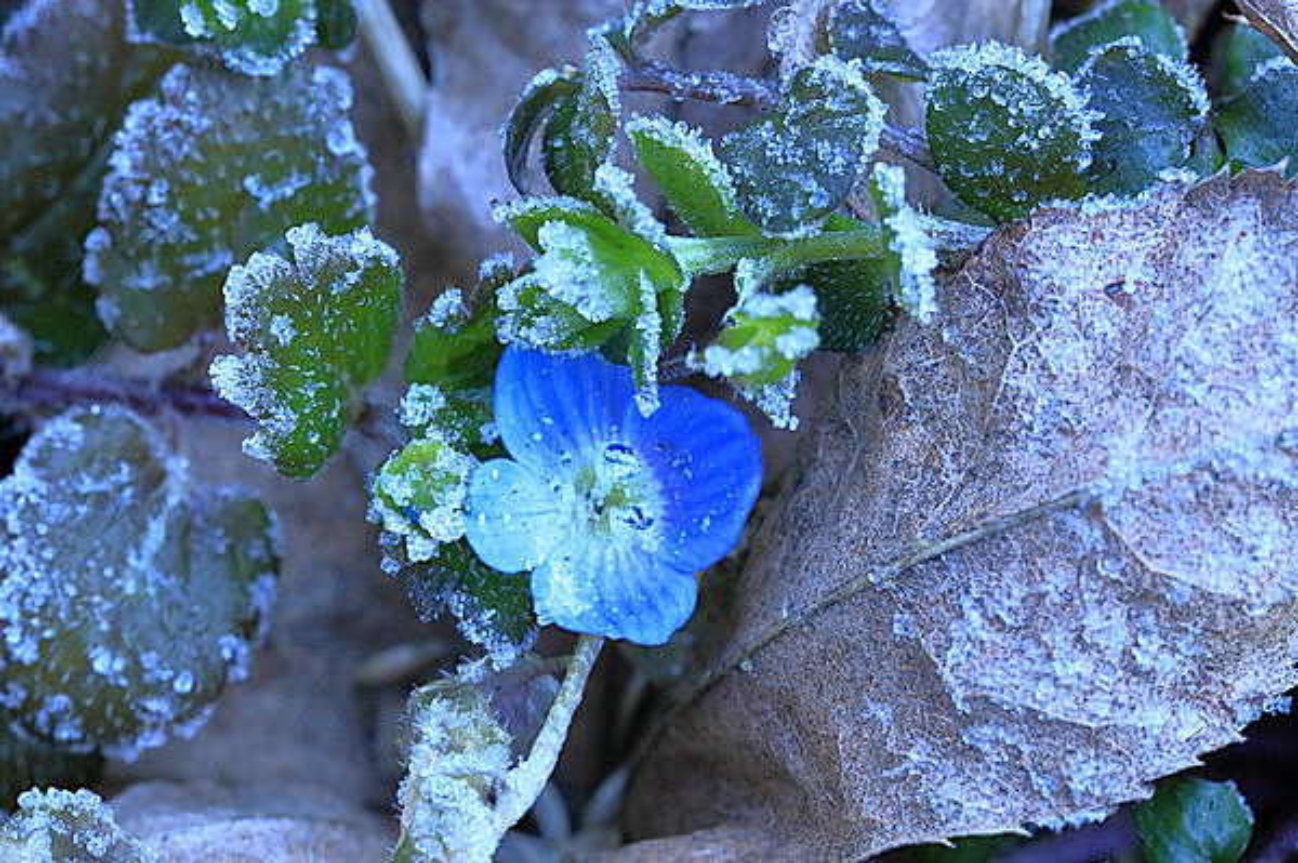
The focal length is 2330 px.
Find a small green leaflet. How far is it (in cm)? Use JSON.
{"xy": [217, 191], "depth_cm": 8.4}
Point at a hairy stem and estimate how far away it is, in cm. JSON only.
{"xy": [753, 100], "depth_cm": 7.6}
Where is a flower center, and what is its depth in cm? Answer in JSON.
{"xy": [617, 494], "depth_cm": 7.5}
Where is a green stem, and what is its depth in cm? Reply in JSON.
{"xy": [775, 249], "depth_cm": 7.1}
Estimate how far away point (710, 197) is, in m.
0.070
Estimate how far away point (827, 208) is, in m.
0.070
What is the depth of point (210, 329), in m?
0.089
